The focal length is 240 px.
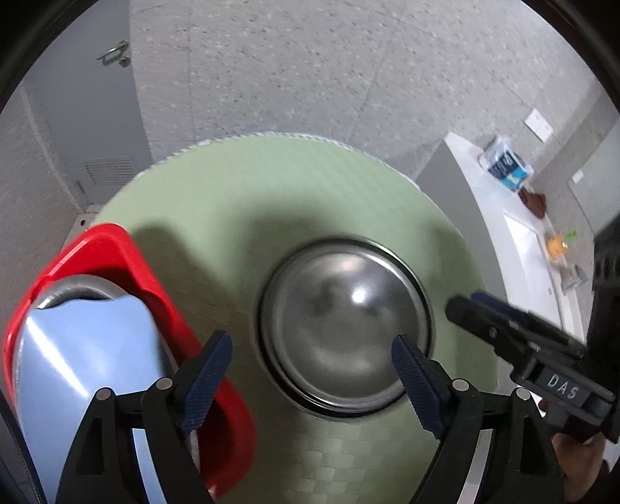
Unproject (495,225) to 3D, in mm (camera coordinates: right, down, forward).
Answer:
(564, -126, 586)

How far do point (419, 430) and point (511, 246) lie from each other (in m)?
0.643

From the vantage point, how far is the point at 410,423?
0.248 m

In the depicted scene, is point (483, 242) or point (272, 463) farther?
point (483, 242)

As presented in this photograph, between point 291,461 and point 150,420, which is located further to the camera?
point 291,461

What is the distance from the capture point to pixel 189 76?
15.04 inches

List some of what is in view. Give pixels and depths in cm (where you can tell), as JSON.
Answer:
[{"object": "pale blue plate", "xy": [85, 361]}, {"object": "bowl", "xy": [345, 322]}, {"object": "table", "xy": [310, 186], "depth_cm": 34.2}, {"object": "red bin", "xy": [137, 266]}]

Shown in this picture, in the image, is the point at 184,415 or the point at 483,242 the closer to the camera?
the point at 184,415

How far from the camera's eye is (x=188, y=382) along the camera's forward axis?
0.071 meters

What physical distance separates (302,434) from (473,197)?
0.741 metres

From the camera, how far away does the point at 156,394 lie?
6.1cm

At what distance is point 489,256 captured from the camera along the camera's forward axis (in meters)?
0.562

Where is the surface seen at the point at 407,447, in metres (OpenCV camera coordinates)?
(0.122, 0.235, 0.232)

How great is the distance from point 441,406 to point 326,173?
1.133ft

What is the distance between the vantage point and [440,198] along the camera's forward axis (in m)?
0.676

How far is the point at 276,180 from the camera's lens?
0.337 metres

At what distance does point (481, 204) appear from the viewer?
23.75 inches

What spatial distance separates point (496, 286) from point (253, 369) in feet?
2.081
